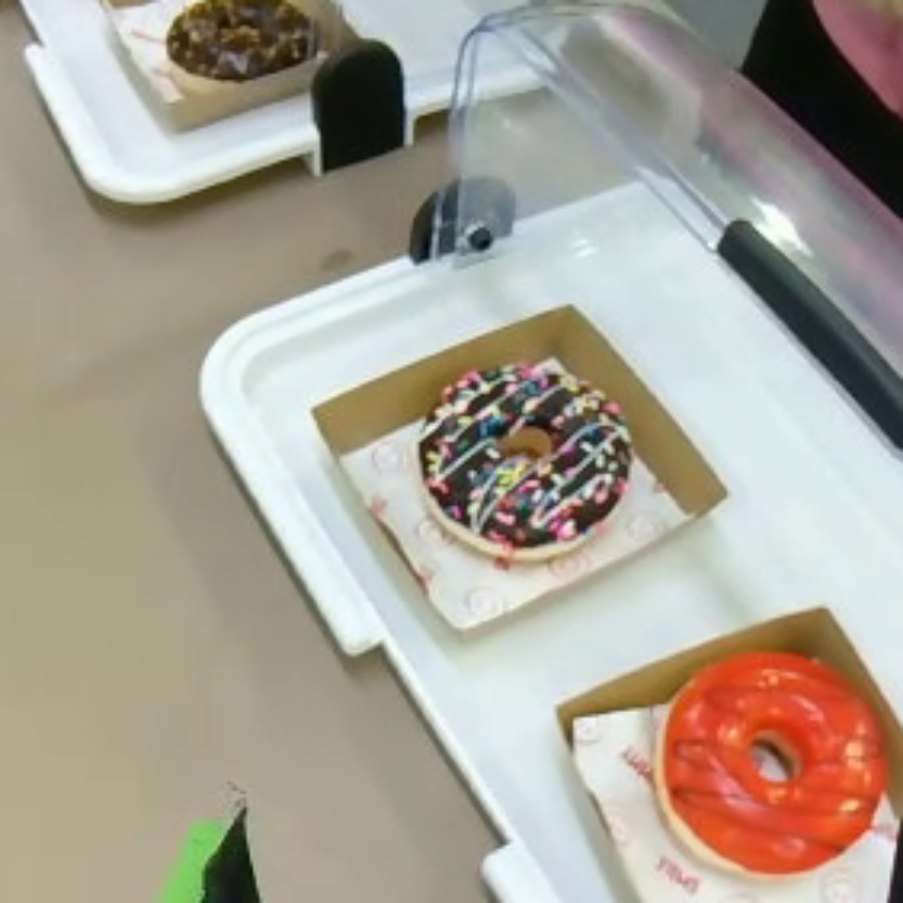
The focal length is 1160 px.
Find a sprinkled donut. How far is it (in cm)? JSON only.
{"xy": [523, 443], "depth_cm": 50.1}
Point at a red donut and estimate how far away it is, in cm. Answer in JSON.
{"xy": [757, 821], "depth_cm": 42.6}
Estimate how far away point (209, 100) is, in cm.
62.5
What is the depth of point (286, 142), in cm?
60.6
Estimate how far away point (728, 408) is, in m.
0.57
